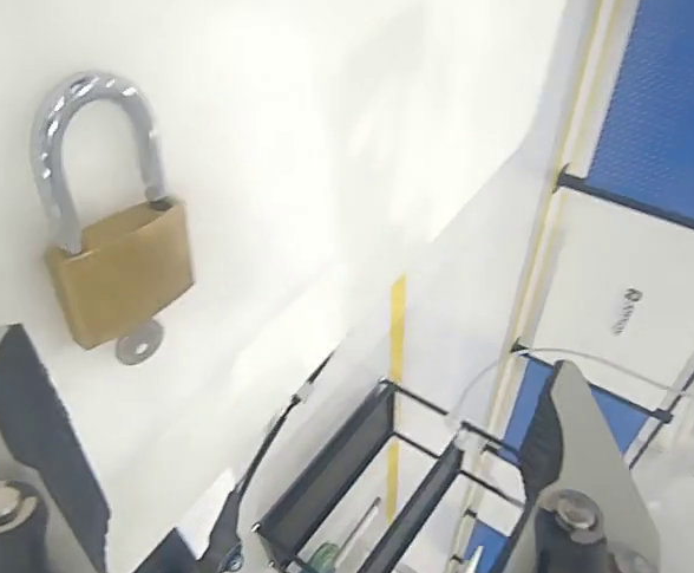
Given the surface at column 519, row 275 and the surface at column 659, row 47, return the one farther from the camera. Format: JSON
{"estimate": "surface at column 519, row 275"}

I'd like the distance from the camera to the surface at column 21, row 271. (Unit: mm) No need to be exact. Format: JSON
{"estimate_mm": 151}

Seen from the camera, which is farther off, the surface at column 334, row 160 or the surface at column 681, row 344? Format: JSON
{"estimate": "surface at column 681, row 344"}

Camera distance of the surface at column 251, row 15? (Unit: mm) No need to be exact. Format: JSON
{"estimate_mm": 190}

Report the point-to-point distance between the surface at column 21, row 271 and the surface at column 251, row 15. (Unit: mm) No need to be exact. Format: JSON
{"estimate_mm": 108}

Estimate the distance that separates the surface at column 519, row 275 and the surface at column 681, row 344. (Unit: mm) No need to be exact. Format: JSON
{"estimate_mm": 1052}

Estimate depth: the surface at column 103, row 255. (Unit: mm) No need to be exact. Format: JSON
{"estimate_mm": 163}

